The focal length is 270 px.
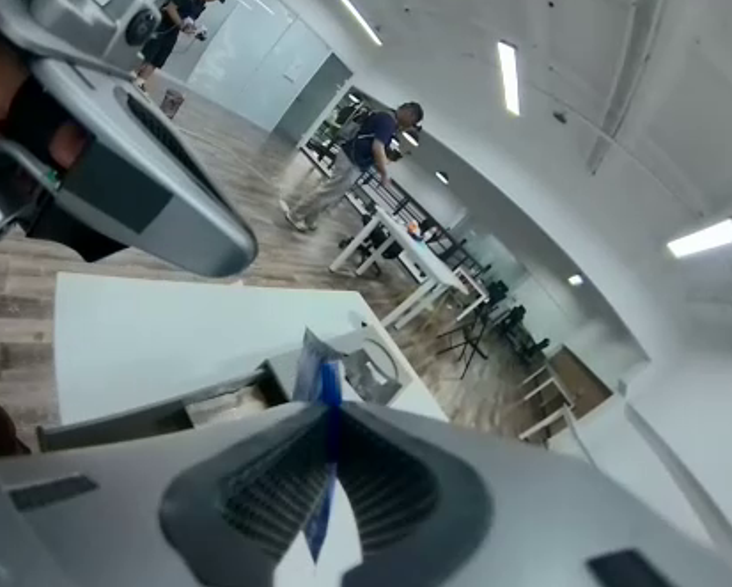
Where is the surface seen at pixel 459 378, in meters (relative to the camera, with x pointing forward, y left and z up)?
(2.962, -1.071, -0.969)

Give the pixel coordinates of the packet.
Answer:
(323, 398)

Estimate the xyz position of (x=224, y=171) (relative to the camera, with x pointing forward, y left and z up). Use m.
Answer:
(2.300, 1.415, 1.225)

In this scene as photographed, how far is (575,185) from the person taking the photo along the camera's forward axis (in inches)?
136.07

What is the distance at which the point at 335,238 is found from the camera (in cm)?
319.9

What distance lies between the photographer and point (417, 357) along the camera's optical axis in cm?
255.5

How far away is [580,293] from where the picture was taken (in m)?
4.798

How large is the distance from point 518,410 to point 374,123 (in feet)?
14.506

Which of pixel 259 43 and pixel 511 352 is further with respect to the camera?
pixel 511 352

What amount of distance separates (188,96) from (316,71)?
9.002 feet

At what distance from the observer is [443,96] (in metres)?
4.253

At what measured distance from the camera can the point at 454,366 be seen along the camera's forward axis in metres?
3.114

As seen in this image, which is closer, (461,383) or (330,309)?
(330,309)

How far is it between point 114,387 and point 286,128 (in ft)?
20.952

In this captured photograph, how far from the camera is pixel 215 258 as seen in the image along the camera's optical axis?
0.092 meters

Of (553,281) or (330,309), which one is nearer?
(330,309)

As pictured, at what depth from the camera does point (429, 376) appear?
2.458 m

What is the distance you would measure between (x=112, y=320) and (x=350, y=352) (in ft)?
0.921
